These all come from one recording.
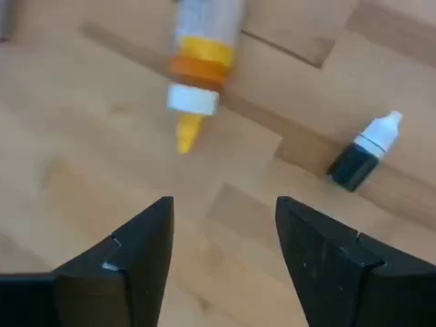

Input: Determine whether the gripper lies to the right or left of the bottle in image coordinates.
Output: left
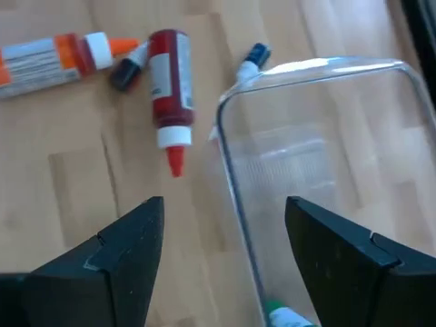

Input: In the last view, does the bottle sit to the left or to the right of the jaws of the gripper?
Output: left
